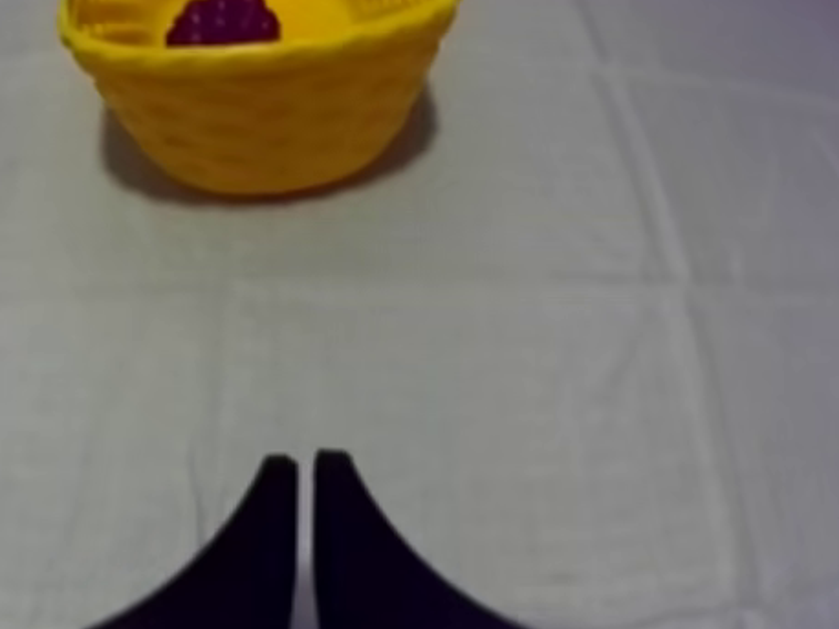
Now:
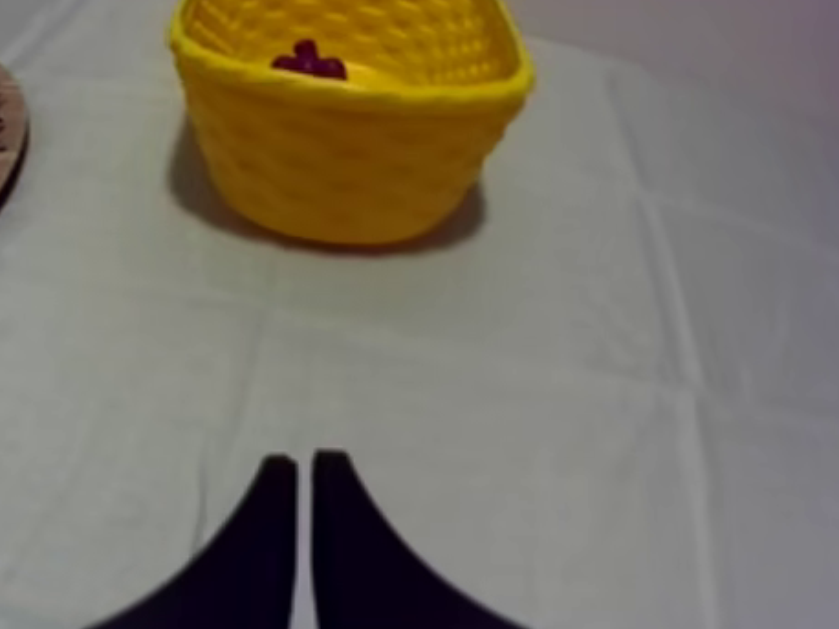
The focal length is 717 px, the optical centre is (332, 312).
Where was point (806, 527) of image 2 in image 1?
[812, 413]
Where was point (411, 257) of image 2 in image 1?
[366, 190]
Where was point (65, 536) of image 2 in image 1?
[76, 565]
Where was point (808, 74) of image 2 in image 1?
out of view
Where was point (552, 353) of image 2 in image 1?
[527, 268]
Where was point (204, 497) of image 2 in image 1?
[198, 499]
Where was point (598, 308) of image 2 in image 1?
[570, 208]
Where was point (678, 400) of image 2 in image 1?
[666, 296]
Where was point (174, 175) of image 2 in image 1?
[108, 150]
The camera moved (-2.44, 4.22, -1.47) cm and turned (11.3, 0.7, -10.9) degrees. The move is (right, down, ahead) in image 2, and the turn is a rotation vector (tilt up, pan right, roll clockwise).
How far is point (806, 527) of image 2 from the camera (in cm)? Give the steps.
Match in image 1: (812, 413)
Lens distortion: too large to triangulate
Estimated depth ≈ 29.5 cm
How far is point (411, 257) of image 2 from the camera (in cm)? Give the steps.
Match in image 1: (366, 190)
Lens distortion: small
Without the rotation = (366, 190) rotated by (-11.3, -0.7, 10.9) degrees = (366, 339)
Disparity in y = 339 − 257 = 82 px
Pixels from centre = 339 − 312 = 27 px
Depth = (focal length × move down − pixels from centre × move ahead) / disparity = (717 × 4.22 − 27 × (-1.47)) / 82 = (3025.74 − (-39.69)) / 82 = 3065.43 / 82 = 37.4 cm
